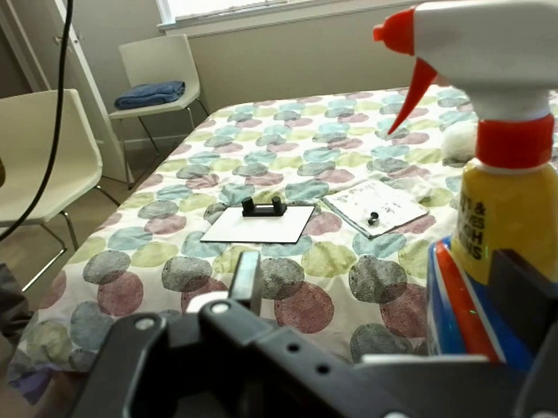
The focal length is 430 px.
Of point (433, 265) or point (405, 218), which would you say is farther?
point (405, 218)

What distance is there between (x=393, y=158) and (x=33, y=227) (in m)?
2.02

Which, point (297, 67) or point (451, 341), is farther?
point (297, 67)

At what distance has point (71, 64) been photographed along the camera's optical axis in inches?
92.38

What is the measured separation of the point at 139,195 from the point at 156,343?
152.0cm

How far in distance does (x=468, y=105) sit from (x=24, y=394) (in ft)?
6.12

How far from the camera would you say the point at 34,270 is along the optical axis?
205.4 cm

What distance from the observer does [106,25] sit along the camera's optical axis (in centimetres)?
280.0

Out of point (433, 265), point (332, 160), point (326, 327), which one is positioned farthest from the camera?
point (332, 160)

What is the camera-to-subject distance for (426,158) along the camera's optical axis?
55.44 inches

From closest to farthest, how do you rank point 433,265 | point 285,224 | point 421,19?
point 421,19 < point 433,265 < point 285,224

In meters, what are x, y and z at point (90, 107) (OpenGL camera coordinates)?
(-1.070, 0.580, -2.478)

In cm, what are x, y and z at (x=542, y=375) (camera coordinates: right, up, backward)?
(5.0, -3.2, -7.8)

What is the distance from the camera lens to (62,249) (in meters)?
2.17

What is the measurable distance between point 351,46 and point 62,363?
2.23 meters

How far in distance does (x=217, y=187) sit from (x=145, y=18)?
5.905ft

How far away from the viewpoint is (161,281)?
3.632 ft

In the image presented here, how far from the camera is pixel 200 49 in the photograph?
2787 millimetres

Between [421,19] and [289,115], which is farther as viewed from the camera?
[289,115]

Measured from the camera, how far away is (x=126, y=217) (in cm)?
141.5

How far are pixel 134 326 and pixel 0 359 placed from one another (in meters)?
1.79

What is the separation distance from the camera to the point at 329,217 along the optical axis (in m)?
1.19

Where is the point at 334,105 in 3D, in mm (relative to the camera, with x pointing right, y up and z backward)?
(265, 492, -2024)
